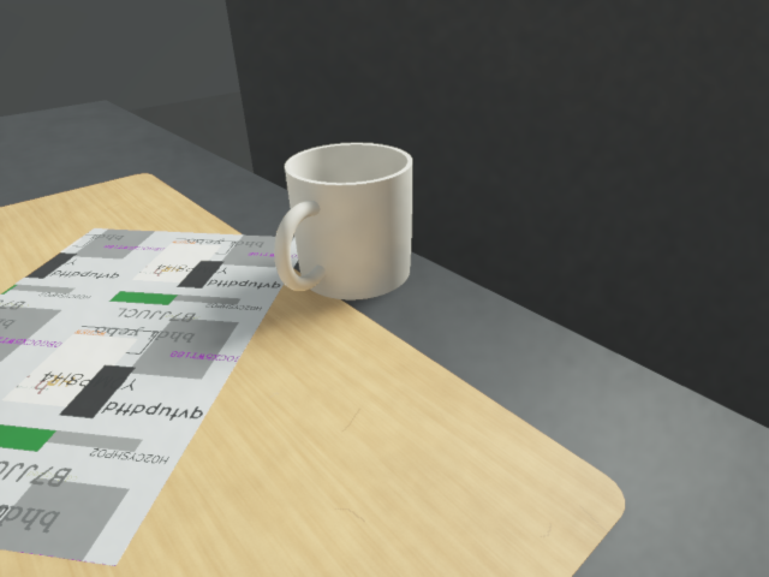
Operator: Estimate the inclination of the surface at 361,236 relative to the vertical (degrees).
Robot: 1
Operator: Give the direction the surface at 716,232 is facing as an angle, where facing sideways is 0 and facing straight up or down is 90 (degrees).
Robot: 0
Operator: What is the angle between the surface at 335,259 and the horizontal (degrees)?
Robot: 89
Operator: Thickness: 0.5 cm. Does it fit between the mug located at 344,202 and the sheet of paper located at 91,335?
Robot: yep
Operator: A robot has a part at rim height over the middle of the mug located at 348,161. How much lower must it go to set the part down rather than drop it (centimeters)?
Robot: 8.5
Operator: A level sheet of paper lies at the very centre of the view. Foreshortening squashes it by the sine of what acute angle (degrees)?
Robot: 32
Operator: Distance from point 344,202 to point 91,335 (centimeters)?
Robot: 18.9
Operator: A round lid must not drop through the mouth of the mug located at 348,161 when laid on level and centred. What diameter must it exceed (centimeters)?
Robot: 8.2
